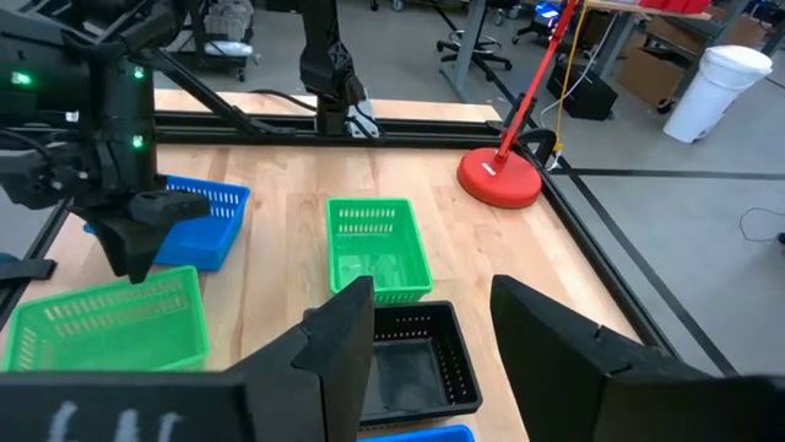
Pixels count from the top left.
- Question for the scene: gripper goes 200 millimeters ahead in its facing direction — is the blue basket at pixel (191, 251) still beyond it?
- yes
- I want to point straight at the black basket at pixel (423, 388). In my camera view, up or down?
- down
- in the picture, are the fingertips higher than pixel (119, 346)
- yes
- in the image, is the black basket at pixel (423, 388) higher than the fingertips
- no
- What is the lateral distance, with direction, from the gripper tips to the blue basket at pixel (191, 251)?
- 238 millimeters to the left
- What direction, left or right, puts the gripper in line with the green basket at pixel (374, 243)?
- left
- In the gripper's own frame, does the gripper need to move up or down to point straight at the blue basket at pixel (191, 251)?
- down
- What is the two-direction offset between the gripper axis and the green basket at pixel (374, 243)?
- 39 millimeters to the left and 162 millimeters down
